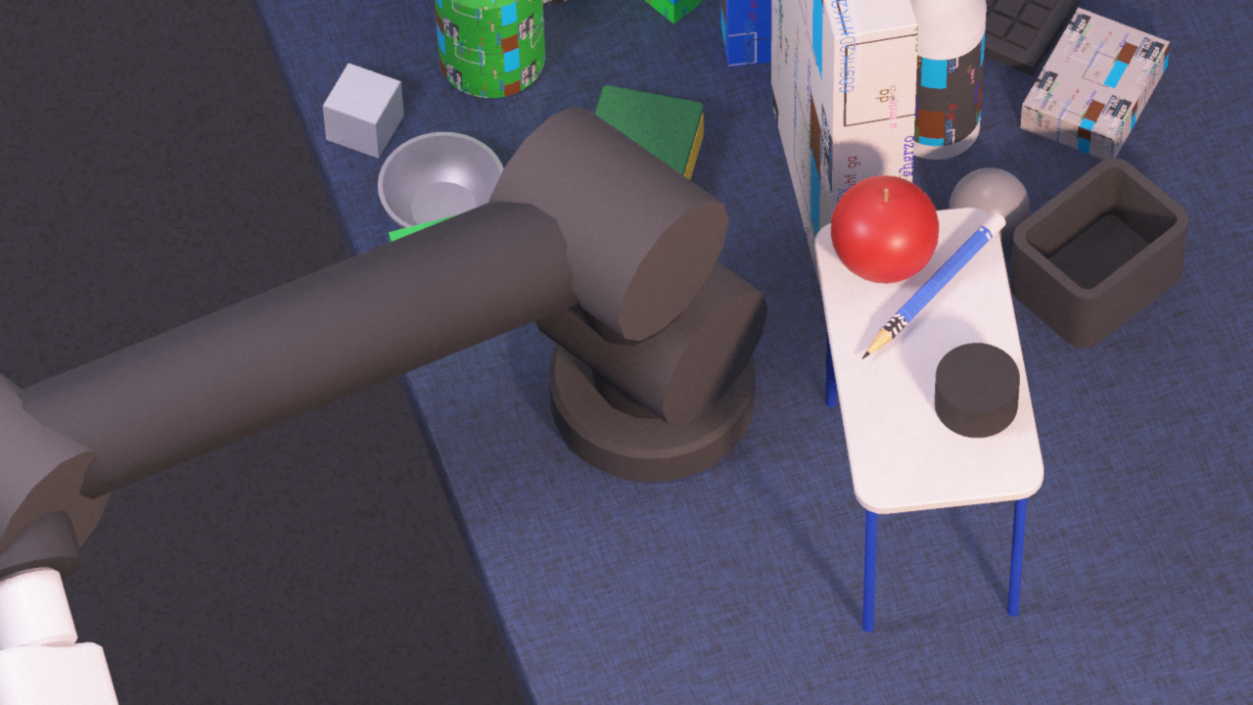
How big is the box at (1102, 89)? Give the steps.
Real size ≈ 7.3 cm
Opposite edges: (1048, 58), (1141, 111)
Size in pixels = √((1141 - 1048)² + (111 - 58)²) = 107 px
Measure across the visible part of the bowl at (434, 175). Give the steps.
Real size ≈ 8.3 cm
Opposite edges: (378, 190), (498, 159)
Size in pixels = √((498 - 378)² + (190 - 159)²) = 124 px
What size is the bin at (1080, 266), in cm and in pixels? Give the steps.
Real size ≈ 11.7 cm
Opposite edges: (1028, 307), (1169, 197)
Size in pixels = √((1169 - 1028)² + (307 - 197)²) = 179 px
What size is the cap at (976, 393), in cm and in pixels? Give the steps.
Real size ≈ 5.9 cm
Opposite edges: (974, 438), (979, 343)
Size in pixels = √((979 - 974)² + (438 - 343)²) = 95 px
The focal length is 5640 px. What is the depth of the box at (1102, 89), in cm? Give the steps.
Depth = focal length · real size / size in pixels = 5640 · 7.3 / 107 = 384.8 cm
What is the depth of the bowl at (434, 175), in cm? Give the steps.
Depth = focal length · real size / size in pixels = 5640 · 8.3 / 124 = 377.5 cm
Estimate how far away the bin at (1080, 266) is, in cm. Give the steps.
Depth = focal length · real size / size in pixels = 5640 · 11.7 / 179 = 368.6 cm
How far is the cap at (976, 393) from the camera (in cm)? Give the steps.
Depth = focal length · real size / size in pixels = 5640 · 5.9 / 95 = 350.3 cm
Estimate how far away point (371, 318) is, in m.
3.412
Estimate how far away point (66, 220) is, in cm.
462.1
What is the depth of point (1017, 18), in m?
3.832
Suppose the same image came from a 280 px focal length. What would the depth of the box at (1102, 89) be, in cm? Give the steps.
Depth = focal length · real size / size in pixels = 280 · 7.3 / 107 = 19.1 cm
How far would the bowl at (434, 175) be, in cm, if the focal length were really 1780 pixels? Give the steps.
Depth = focal length · real size / size in pixels = 1780 · 8.3 / 124 = 119.1 cm
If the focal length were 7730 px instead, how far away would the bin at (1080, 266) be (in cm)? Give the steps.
Depth = focal length · real size / size in pixels = 7730 · 11.7 / 179 = 505.3 cm
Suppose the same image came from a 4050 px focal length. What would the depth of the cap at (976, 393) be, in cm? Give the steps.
Depth = focal length · real size / size in pixels = 4050 · 5.9 / 95 = 251.5 cm
